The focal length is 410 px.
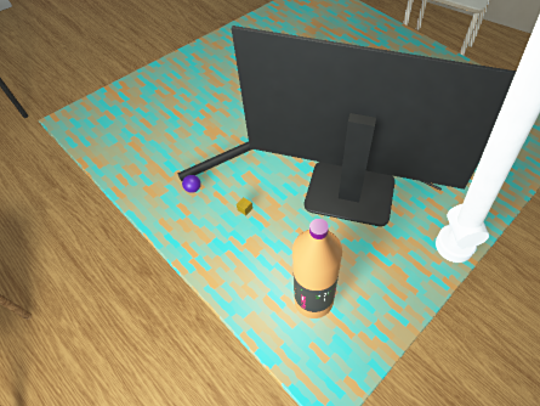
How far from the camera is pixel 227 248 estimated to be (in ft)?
3.256

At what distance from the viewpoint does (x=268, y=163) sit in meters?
1.134

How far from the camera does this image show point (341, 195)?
1.026 meters

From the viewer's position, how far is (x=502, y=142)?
0.621 meters

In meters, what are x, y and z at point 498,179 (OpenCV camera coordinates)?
(0.406, -0.043, 0.689)

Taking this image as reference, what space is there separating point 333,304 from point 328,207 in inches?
10.03

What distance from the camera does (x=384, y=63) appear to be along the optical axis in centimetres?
71.8

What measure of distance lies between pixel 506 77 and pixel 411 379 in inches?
49.39

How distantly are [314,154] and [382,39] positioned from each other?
2.345ft

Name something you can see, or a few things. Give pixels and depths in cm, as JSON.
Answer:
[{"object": "monitor", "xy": [379, 111], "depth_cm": 80.7}, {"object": "bottle", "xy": [316, 269], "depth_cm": 68.5}]

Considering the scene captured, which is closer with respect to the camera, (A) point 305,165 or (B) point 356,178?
(B) point 356,178

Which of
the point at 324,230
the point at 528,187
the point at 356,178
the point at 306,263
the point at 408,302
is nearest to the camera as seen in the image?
the point at 324,230

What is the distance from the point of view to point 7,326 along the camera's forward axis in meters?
1.782

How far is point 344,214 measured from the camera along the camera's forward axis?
1.012 metres

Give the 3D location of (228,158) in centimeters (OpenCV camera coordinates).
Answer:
(-10.8, -12.0, 113.3)

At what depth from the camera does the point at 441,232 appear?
3.073 ft

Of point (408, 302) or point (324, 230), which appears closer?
point (324, 230)

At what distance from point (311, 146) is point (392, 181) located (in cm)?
26.4
